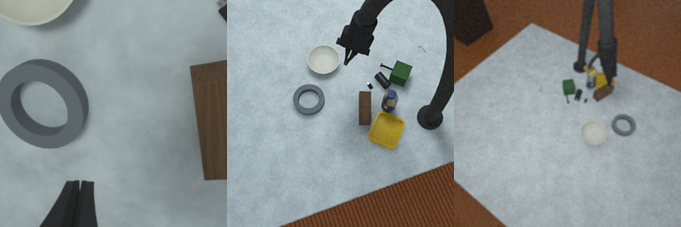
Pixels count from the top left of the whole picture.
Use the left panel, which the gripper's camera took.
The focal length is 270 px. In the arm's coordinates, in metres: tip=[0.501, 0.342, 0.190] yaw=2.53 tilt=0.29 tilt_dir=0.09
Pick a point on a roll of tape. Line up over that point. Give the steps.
Roll of tape: at (22, 119)
Spot straight below the gripper: (140, 55)
Gap right in the image ≈ -0.146 m
Gap up in the image ≈ -0.096 m
Image right, in the arm's axes = (cos(yaw), sin(yaw)) = (cos(2.53), sin(2.53)) = (-0.819, 0.574)
Image up, in the arm's axes = (-sin(yaw), cos(yaw)) = (-0.574, -0.819)
Move = gap right × image right + gap up × image up = -0.146 × (-0.819, 0.574) + (-0.096) × (-0.574, -0.819) = (0.175, -0.005) m
New position = tip + move = (0.501, 0.342) + (0.175, -0.005) = (0.676, 0.337) m
Distance to move = √(0.175² + (-0.005)²) = 0.175 m
Lined up already (within 0.02 m)? 0.175 ≥ 0.02, so no
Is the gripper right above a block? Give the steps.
Block: at (221, 119)
Spot straight below the gripper: (140, 55)
Gap right in the image ≈ 0.084 m
Gap up in the image ≈ -0.036 m
Image right, in the arm's axes = (cos(yaw), sin(yaw)) = (cos(2.53), sin(2.53)) = (-0.819, 0.574)
Image up, in the arm's axes = (-sin(yaw), cos(yaw)) = (-0.574, -0.819)
Move = gap right × image right + gap up × image up = 0.084 × (-0.819, 0.574) + (-0.036) × (-0.574, -0.819) = (-0.048, 0.078) m
New position = tip + move = (0.501, 0.342) + (-0.048, 0.078) = (0.453, 0.420) m
Distance to move = √((-0.048)² + 0.078²) = 0.092 m
Lined up (within 0.02 m)? 0.092 ≥ 0.02, so no
